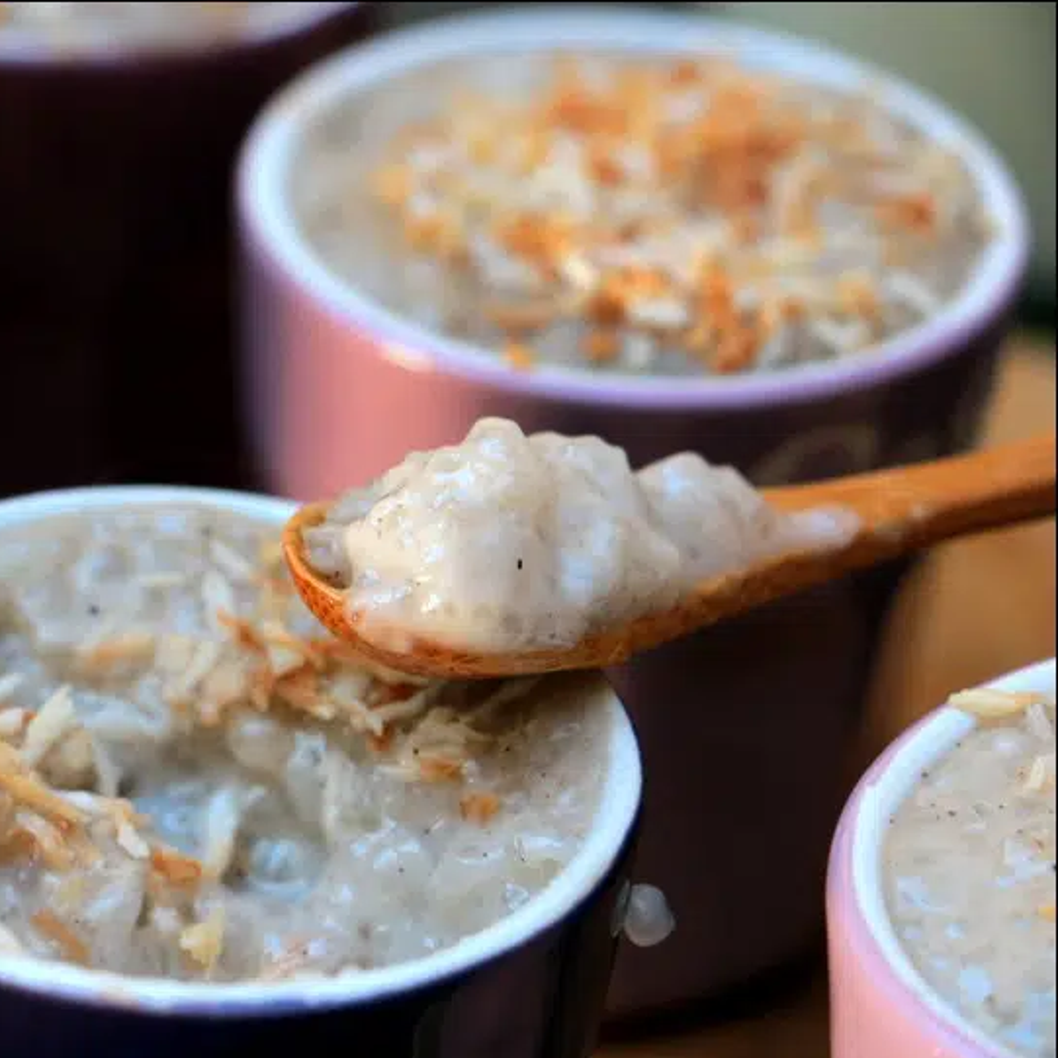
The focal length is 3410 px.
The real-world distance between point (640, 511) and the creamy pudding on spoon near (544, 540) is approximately 1 cm.
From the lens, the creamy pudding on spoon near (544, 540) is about 26 cm away.
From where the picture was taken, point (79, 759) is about 27 cm away.
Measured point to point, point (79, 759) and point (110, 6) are 10 cm apart.
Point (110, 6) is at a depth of 34 cm.
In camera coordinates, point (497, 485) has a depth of 26 cm.
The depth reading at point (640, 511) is 27 cm.
